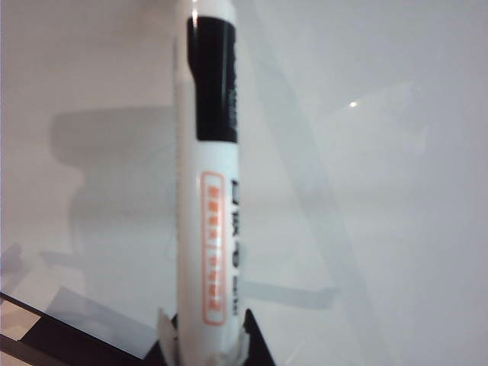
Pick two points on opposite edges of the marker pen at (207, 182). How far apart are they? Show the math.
True span ~ 1.4 cm
Edges: (178, 184), (238, 181)
Apparent span = sqrt((238 - 178)**2 + (184 - 181)**2) = 60 px
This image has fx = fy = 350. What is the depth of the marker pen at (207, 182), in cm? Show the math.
Distance from the camera = focal length * true span / apparent span = 350 * 1.4 / 60 = 8.2 cm
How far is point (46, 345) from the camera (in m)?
0.398
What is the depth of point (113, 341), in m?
0.402
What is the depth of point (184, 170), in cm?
8.0
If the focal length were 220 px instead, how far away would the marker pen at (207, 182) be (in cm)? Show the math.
Distance from the camera = focal length * true span / apparent span = 220 * 1.4 / 60 = 5.1 cm
